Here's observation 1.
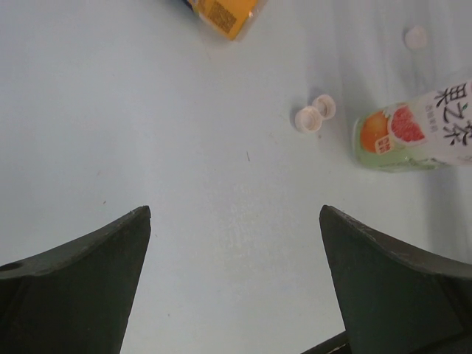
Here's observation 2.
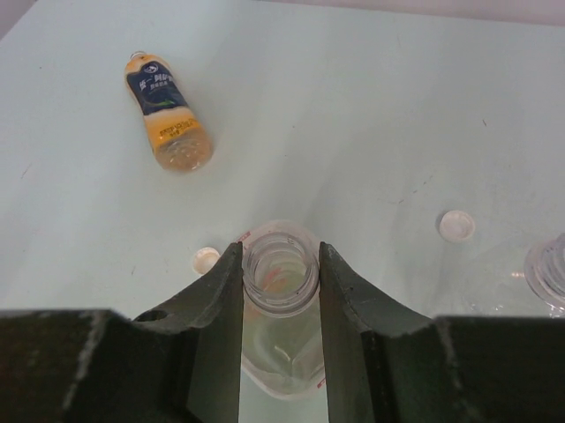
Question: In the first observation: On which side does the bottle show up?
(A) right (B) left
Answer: (A)

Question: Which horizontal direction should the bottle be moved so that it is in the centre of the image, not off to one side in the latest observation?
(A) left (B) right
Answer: (B)

